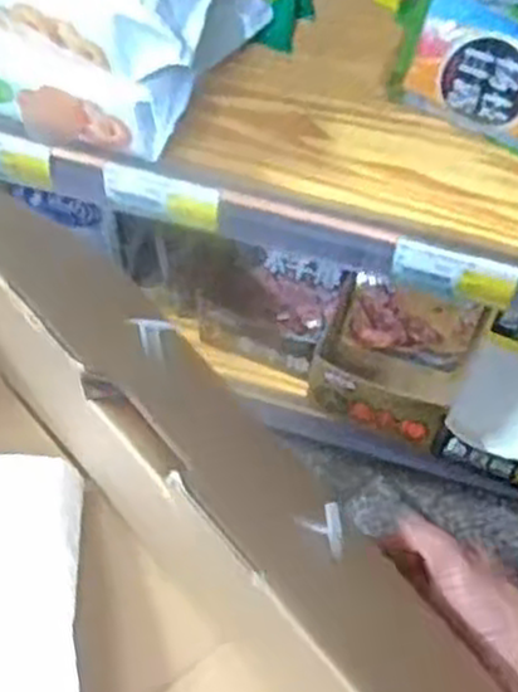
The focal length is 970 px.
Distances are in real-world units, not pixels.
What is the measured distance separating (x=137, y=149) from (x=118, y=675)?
1.037 ft

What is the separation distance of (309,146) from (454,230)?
4.33 inches

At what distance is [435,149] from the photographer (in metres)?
0.652

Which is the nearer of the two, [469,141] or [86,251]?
[86,251]

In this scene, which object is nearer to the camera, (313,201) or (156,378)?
(156,378)

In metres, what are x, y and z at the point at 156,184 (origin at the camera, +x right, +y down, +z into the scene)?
(-0.066, -0.102, 0.637)

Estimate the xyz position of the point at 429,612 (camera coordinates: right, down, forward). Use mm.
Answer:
(87, 135, 480)

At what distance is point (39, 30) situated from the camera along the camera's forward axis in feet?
1.875

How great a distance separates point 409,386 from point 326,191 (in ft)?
0.942

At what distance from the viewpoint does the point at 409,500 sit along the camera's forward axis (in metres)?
0.928

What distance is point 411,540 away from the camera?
20.07 inches

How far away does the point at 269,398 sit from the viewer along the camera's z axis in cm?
84.1

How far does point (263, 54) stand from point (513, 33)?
0.164 meters

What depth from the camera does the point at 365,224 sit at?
63.8 centimetres

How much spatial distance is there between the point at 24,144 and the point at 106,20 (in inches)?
5.55

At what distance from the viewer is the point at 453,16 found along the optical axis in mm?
625

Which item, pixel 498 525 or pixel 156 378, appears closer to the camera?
pixel 156 378

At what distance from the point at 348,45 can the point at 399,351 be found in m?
0.274

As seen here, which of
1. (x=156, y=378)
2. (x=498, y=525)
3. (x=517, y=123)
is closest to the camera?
(x=156, y=378)

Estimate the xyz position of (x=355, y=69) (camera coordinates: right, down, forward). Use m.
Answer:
(0.065, -0.184, 0.682)

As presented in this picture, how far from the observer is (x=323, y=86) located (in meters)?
0.677

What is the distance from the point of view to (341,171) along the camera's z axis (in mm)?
648

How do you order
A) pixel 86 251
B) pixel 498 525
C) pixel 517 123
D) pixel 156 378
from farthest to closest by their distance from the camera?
1. pixel 498 525
2. pixel 517 123
3. pixel 86 251
4. pixel 156 378
